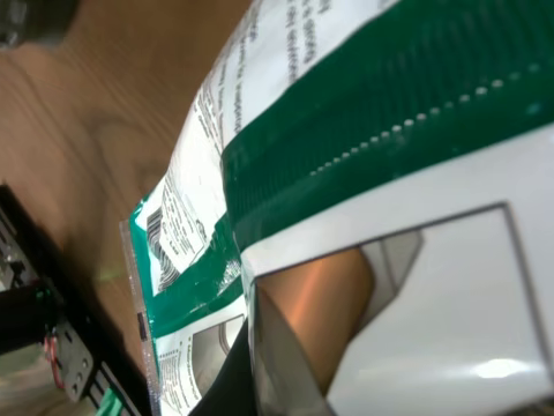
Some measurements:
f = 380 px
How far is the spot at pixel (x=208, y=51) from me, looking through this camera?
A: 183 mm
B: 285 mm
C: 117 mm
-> B
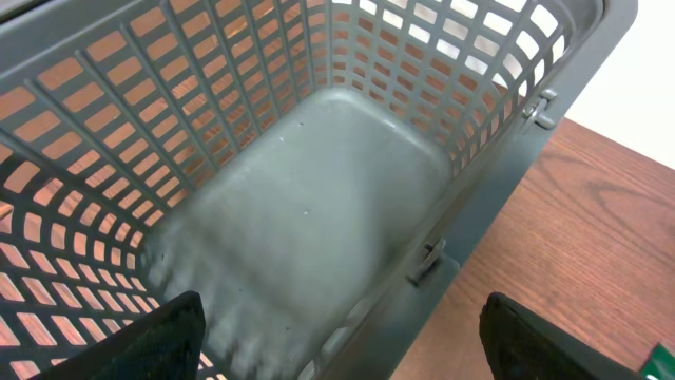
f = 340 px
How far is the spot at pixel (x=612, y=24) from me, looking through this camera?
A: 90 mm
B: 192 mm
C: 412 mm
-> B
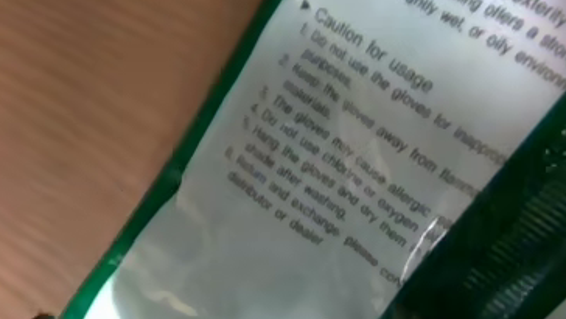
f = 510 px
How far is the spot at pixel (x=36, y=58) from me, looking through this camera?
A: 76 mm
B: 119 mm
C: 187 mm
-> B
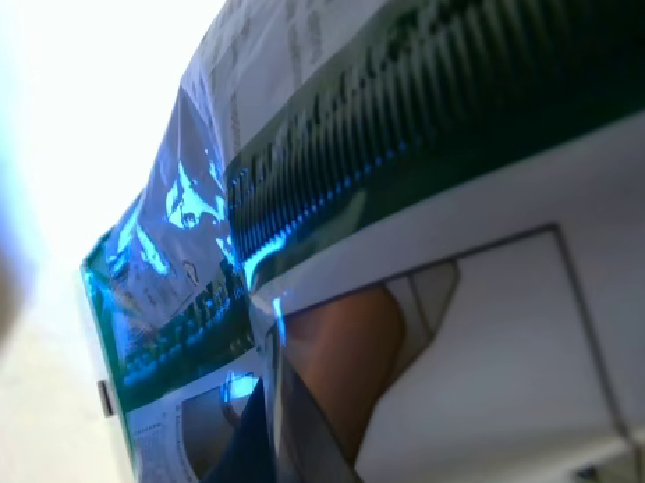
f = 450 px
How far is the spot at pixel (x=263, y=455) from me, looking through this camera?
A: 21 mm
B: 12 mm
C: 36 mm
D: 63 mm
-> D
